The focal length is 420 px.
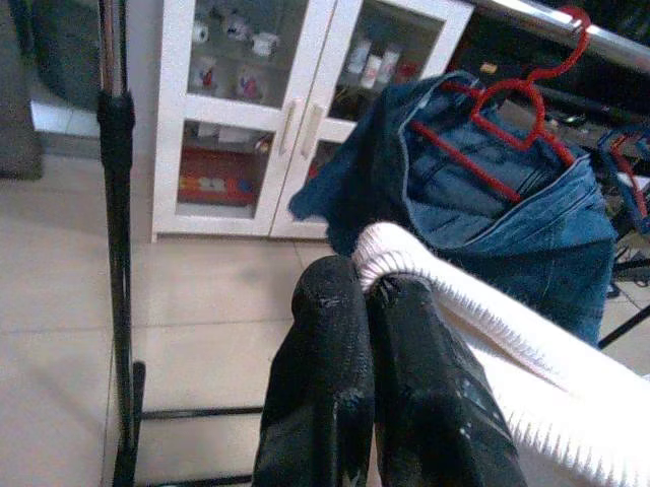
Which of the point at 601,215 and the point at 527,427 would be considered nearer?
the point at 527,427

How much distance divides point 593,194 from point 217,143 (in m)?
0.909

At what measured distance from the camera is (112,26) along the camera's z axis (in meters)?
0.337

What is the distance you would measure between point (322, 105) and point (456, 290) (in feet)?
3.431

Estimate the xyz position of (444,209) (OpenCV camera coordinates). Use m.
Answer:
(0.143, -0.044, 0.513)

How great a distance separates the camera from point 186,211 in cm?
118.0

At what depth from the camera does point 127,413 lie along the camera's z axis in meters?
0.696

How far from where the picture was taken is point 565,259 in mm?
442

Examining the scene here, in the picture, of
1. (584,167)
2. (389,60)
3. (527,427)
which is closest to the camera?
(527,427)

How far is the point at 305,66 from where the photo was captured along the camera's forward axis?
98.3 cm

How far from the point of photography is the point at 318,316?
69 mm

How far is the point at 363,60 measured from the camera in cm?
109.8

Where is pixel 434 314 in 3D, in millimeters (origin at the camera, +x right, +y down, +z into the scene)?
(19, 12, 73)

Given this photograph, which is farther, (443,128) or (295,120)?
(295,120)

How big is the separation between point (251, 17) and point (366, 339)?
103.3cm

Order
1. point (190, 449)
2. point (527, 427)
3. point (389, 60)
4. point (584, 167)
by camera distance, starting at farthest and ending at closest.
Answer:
point (389, 60) → point (190, 449) → point (584, 167) → point (527, 427)

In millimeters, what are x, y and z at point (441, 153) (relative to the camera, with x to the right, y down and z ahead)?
(139, -114, 513)

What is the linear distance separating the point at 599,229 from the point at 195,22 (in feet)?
2.875

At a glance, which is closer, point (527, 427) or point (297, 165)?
point (527, 427)

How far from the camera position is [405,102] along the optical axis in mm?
504

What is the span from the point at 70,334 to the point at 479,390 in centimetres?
107.4

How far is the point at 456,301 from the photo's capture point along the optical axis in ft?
0.293
